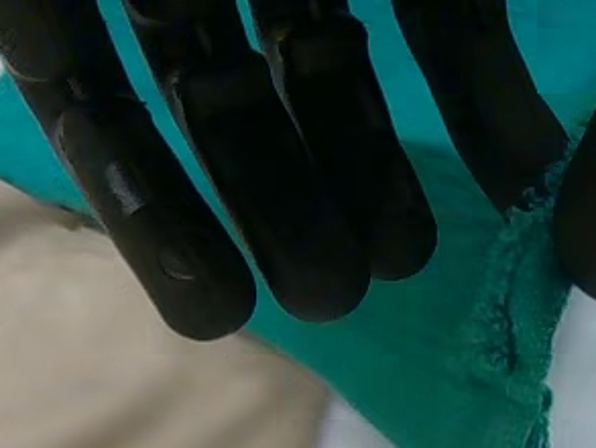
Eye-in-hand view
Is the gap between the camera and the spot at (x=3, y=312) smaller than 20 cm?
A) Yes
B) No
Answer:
B
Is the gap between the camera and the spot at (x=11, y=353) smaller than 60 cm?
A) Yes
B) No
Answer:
A
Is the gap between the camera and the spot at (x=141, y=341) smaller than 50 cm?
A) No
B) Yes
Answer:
B
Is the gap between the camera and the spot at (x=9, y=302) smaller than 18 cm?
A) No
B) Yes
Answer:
A
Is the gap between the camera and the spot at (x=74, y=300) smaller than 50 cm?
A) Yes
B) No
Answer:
A
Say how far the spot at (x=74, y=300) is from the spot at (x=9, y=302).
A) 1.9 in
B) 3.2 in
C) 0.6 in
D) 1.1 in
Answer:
D
